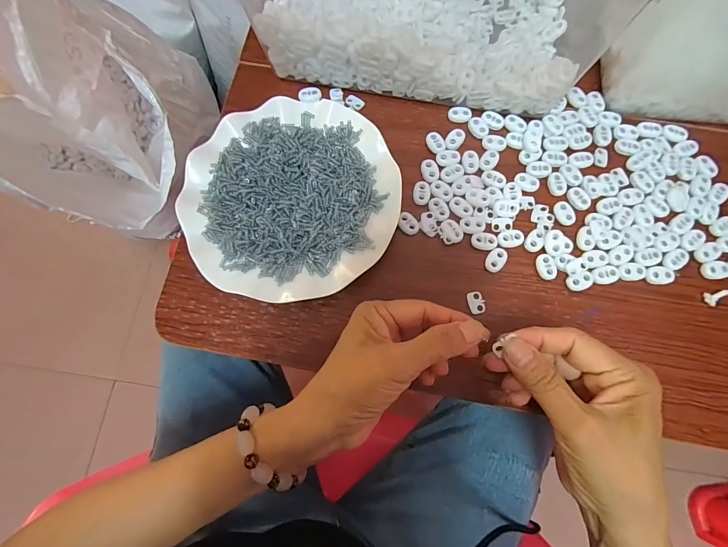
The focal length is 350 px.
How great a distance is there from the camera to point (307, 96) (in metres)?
0.343

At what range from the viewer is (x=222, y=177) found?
0.999 feet

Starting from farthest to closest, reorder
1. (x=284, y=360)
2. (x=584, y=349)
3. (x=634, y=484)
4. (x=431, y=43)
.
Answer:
(x=431, y=43)
(x=284, y=360)
(x=584, y=349)
(x=634, y=484)

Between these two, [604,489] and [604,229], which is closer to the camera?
[604,489]

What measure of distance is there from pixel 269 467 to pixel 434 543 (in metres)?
0.245

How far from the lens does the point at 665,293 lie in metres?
0.294

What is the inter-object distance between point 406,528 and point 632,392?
0.284 m

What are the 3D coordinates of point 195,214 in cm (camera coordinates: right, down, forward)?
(-14.2, -5.0, 29.3)

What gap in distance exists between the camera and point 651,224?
305 mm

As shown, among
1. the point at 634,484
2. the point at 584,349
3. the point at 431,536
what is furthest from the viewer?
the point at 431,536

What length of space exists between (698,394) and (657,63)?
281 millimetres

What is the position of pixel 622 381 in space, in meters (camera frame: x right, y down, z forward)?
(0.152, 0.064, 0.205)

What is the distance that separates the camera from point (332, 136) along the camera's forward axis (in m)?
0.317

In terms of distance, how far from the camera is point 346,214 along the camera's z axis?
0.980ft

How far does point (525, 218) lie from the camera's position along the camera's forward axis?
12.32 inches

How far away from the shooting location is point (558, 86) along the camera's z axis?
0.297 m

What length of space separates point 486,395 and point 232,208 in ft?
0.862

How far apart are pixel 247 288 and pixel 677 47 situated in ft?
1.387

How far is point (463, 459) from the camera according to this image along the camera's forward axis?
36.3cm

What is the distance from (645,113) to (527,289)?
21.1cm

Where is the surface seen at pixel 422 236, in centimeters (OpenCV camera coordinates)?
(5.3, -3.3, 31.0)

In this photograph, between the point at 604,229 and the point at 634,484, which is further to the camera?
the point at 604,229

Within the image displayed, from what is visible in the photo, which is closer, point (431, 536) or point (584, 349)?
point (584, 349)
